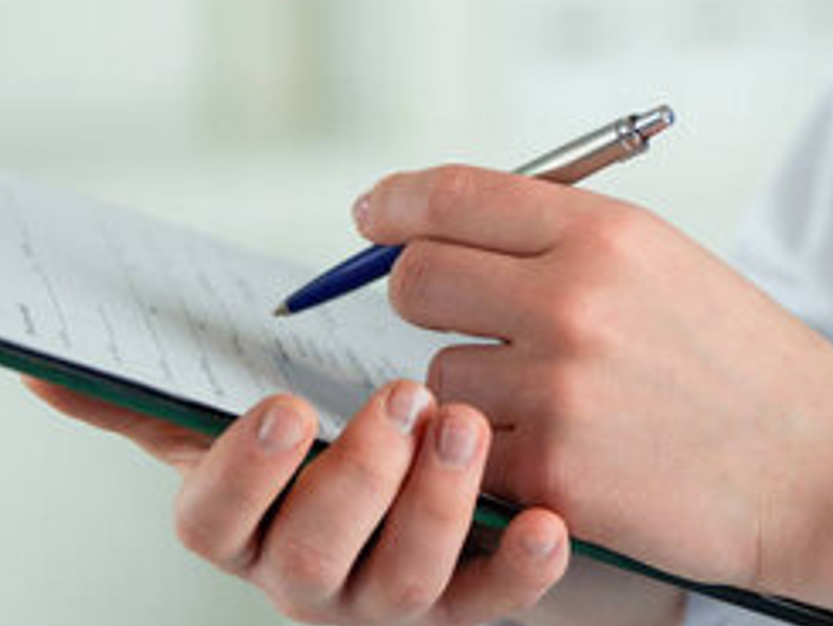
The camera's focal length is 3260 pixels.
Along the viewing direction, how far away is the pen at (x=538, y=168)?
=> approximately 94 cm
What's the range from the camera to the point at (x=532, y=219)?
=> approximately 89 cm
please estimate depth for the point at (x=702, y=529)
=> approximately 88 cm
What's the depth to the point at (x=831, y=430)?
=> approximately 89 cm
Distance of the point at (x=640, y=301) from the lens?
=> approximately 88 cm
